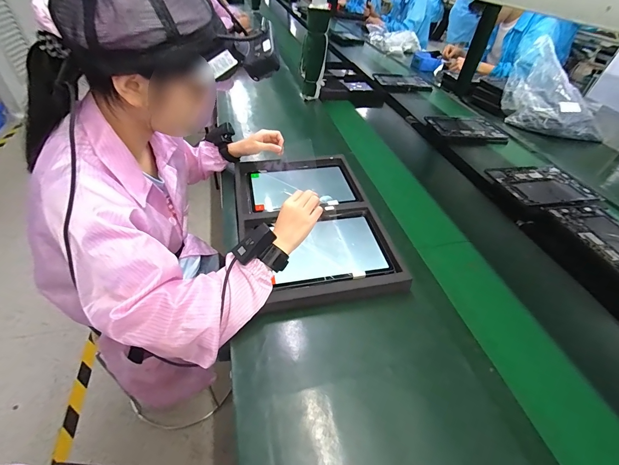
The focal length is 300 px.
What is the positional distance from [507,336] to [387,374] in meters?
0.251

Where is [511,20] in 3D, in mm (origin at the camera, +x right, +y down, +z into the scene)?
(1047, -1097, 1570)

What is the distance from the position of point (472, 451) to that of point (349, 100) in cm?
123.7

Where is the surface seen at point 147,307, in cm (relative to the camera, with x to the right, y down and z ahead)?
(-22.4, 10.3, 41.8)

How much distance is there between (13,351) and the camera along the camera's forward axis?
1.174 meters

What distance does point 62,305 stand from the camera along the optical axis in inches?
21.37

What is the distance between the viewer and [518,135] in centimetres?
118.4

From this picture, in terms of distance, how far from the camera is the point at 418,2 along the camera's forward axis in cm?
218.3

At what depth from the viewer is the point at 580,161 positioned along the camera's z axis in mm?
1157

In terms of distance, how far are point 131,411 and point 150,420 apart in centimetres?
7.4

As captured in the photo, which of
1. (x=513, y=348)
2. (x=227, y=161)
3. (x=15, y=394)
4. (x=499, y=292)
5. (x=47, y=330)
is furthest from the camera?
(x=47, y=330)

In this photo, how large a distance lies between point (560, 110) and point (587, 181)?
0.985ft

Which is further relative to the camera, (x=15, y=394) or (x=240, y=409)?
(x=15, y=394)

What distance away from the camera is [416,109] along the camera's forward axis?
4.525 ft

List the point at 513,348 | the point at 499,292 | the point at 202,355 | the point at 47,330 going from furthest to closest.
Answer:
the point at 47,330 > the point at 499,292 > the point at 513,348 > the point at 202,355

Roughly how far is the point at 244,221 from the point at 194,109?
0.748ft

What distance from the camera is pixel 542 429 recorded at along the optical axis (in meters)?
0.454

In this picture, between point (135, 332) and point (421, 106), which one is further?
point (421, 106)

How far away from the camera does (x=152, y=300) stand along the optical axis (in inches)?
16.57

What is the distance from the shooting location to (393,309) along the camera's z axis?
538mm

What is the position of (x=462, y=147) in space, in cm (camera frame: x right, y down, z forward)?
(52.6, -29.3, 104.0)

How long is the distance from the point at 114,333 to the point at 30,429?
999 mm

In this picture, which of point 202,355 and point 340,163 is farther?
point 340,163
